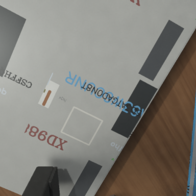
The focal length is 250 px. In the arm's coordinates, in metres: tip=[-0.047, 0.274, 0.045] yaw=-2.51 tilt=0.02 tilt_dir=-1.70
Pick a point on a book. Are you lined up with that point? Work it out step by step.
Book: at (72, 82)
Where the gripper would land: (139, 154)
Error right in the image ≈ -0.044 m
Error up in the image ≈ 0.062 m
Image right, in the arm's axes = (cos(yaw), sin(yaw)) = (cos(-2.51), sin(-2.51)) = (-0.807, -0.590)
Image up, in the arm's axes = (-sin(yaw), cos(yaw)) = (0.590, -0.807)
Move = error right * image right + error up * image up = -0.044 * (-0.807, -0.590) + 0.062 * (0.590, -0.807) = (0.072, -0.024) m
Goal = tip + move = (-0.047, 0.274) + (0.072, -0.024) = (0.025, 0.250) m
Length of the move = sqrt(0.072^2 + (-0.024)^2) = 0.076 m
Lined up (within 0.02 m)? 0.076 >= 0.02, so no
